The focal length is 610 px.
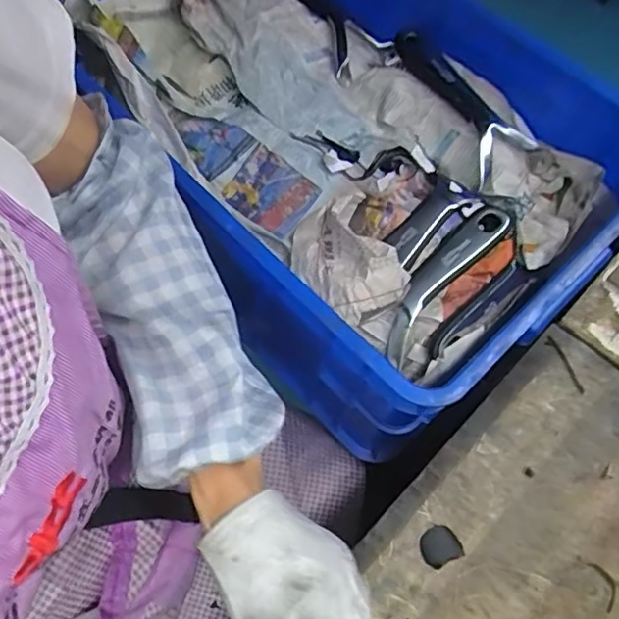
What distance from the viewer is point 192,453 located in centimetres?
32.8

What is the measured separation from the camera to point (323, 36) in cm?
64.2

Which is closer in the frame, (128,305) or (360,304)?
(128,305)

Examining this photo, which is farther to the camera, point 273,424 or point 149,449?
point 273,424

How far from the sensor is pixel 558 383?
1.518 ft

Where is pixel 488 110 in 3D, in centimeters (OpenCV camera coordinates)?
(16.9, -19.1, 60.6)

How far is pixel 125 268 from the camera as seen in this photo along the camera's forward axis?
1.158 ft

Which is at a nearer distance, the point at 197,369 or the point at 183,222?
the point at 197,369

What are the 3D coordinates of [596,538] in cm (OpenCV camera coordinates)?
(18.7, 15.0, 41.7)

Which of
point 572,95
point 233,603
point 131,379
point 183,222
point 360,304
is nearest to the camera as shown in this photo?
point 233,603

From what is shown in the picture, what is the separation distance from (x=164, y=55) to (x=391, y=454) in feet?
1.496

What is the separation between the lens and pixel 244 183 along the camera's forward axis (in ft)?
1.834

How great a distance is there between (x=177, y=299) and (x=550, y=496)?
0.283 meters

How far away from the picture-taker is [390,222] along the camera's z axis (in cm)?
55.1

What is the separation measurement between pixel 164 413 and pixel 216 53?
404 mm

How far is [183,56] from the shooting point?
0.605 m

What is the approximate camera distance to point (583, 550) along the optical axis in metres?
0.412

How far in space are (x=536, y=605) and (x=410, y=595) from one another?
0.258 feet

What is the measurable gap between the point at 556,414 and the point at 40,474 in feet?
1.152

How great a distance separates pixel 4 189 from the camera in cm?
24.0

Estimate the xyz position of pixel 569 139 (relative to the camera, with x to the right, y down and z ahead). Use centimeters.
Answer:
(24.8, -16.4, 61.6)

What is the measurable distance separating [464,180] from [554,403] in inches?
9.34

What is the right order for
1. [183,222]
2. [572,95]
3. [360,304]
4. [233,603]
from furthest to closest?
[572,95] > [360,304] > [183,222] > [233,603]
